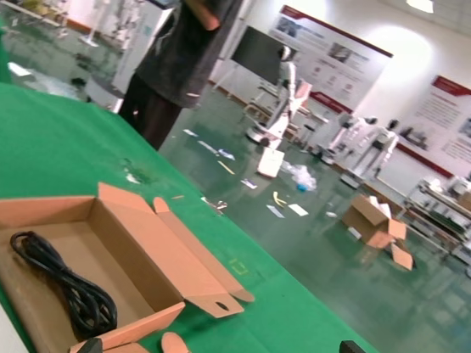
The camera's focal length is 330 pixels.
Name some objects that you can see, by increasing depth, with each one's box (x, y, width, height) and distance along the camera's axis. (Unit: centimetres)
coiled black cable: [10, 232, 107, 107], 38.8 cm
white paper scrap: [289, 204, 20, 12], 395.3 cm
open cardboard box: [342, 195, 65, 54], 396.5 cm
clear plastic bag: [281, 161, 36, 30], 510.3 cm
white robot: [246, 46, 65, 103], 518.5 cm
wall poster: [401, 76, 70, 100], 527.1 cm
white robot: [341, 120, 58, 68], 544.4 cm
white robot: [312, 114, 66, 51], 573.9 cm
wall poster: [270, 6, 123, 107], 577.5 cm
black display screen: [232, 26, 51, 59], 598.7 cm

